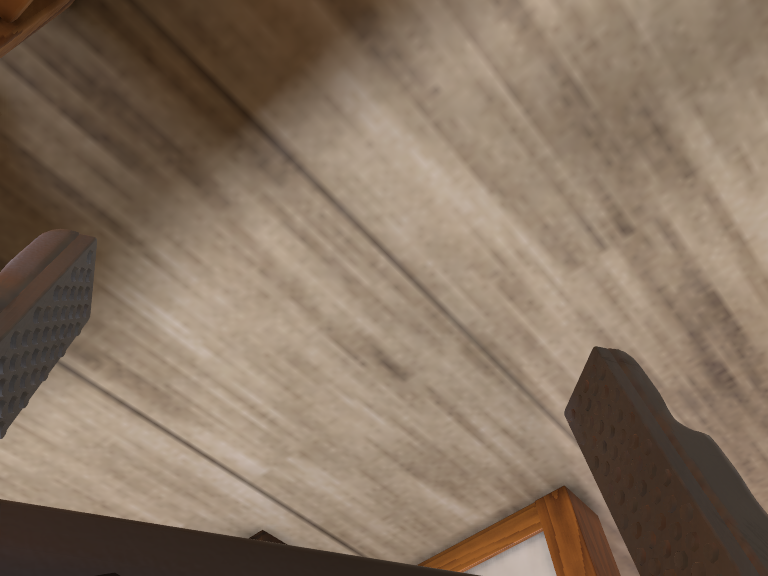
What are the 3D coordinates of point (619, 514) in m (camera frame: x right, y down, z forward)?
(0.046, 0.044, 0.131)

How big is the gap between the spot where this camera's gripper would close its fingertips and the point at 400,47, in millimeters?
827

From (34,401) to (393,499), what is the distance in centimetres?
73.7

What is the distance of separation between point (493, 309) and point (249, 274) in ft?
1.379

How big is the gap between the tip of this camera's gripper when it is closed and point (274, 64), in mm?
831

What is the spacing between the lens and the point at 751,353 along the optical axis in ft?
4.190

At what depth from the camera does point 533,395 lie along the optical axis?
1.303 metres

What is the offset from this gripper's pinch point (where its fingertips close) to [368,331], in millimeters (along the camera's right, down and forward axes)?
(-19, 66, 1033)

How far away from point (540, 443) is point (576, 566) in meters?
0.242

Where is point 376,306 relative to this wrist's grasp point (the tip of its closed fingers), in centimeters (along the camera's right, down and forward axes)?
(-0.5, 2.2, 100.3)

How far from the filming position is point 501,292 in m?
1.156

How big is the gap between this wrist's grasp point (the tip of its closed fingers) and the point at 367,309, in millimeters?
1006

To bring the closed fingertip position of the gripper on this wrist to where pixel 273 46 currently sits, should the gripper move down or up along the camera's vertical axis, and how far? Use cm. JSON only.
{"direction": "up", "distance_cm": 33.0}

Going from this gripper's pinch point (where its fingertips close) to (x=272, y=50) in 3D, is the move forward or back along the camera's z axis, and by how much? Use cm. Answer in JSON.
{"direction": "forward", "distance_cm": 74.8}

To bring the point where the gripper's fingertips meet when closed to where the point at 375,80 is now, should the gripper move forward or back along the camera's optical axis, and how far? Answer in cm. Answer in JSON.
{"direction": "forward", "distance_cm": 78.0}

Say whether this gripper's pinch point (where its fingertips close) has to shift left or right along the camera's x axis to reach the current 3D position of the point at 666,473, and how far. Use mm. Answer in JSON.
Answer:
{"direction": "right", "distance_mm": 57}

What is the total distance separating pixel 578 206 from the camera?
1.068 m

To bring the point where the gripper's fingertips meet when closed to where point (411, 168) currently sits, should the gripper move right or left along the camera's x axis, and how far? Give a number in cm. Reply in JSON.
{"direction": "right", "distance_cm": 4.9}

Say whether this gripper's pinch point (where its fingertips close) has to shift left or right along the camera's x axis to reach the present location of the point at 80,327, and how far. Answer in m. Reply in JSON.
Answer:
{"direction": "left", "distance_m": 0.055}

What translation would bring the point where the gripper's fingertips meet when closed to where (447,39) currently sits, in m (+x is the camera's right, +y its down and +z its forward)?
(0.093, -0.343, 0.754)
